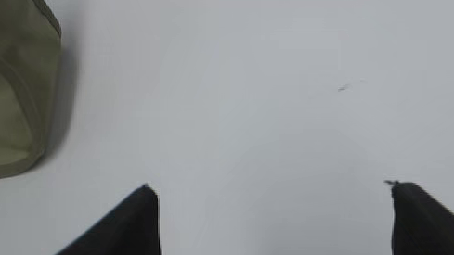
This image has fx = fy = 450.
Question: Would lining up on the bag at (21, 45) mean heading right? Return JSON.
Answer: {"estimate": false}

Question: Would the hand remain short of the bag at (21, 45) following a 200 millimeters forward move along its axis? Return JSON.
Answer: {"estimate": true}

